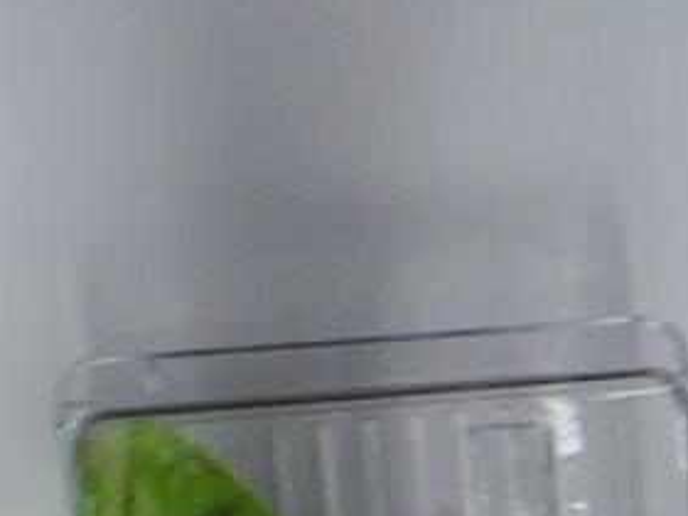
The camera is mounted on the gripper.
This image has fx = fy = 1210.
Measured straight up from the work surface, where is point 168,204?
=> 0mm
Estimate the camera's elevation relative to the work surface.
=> 297mm
